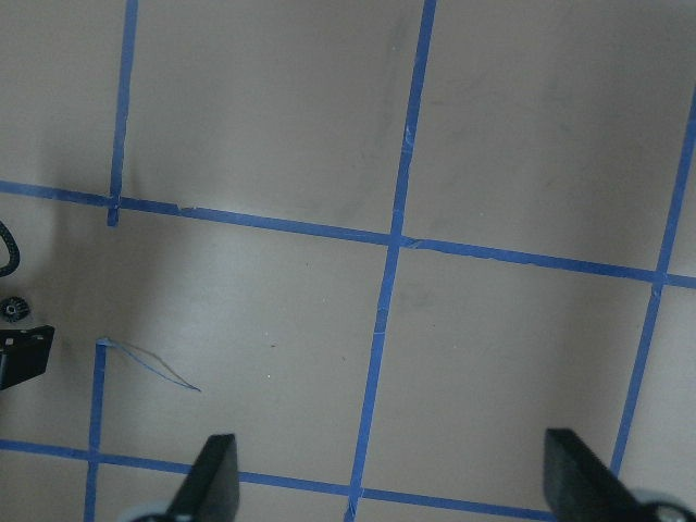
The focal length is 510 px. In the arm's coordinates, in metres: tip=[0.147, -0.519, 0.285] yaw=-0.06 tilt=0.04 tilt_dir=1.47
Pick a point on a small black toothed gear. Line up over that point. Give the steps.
Small black toothed gear: pixel (13, 307)
Going straight down, the gripper lands at: (364, 302)
Gap right in the image ≈ -0.311 m
Gap up in the image ≈ 0.004 m
Image right, in the arm's axes = (cos(yaw), sin(yaw)) = (cos(-0.06), sin(-0.06)) = (0.998, -0.060)
Image up, in the arm's axes = (-sin(yaw), cos(yaw)) = (0.060, 0.998)
Move = gap right × image right + gap up × image up = -0.311 × (0.998, -0.060) + 0.004 × (0.060, 0.998) = (-0.310, 0.023) m
New position = tip + move = (0.147, -0.519) + (-0.310, 0.023) = (-0.163, -0.496) m
Length of the move = √((-0.310)² + 0.023²) = 0.311 m
Lined up before the move (within 0.02 m)? 0.311 ≥ 0.02, so no
